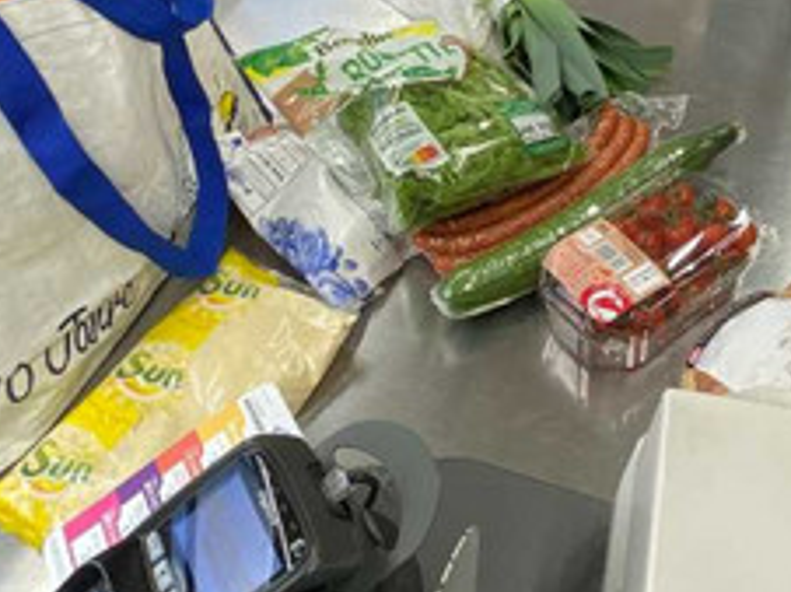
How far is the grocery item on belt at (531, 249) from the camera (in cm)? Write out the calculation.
Edges: (438, 310), (743, 128)
Real size ≈ 31.1 cm
Size in the image = sqrt((743 - 438)^2 + (310 - 128)^2) = 355 px
Focal length ≈ 940 px
Distance = focal length * real size / size in the image = 940 * 31.1 / 355 = 82.3 cm
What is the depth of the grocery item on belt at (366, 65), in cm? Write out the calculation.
Edges: (259, 101), (455, 36)
Real size ≈ 21.1 cm
Size in the image = sqrt((455 - 259)^2 + (101 - 36)^2) = 206 px
Distance = focal length * real size / size in the image = 940 * 21.1 / 206 = 96.3 cm
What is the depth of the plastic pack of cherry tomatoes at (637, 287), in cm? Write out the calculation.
Edges: (553, 335), (749, 211)
Real size ≈ 19.7 cm
Size in the image = sqrt((749 - 553)^2 + (335 - 211)^2) = 232 px
Distance = focal length * real size / size in the image = 940 * 19.7 / 232 = 79.8 cm
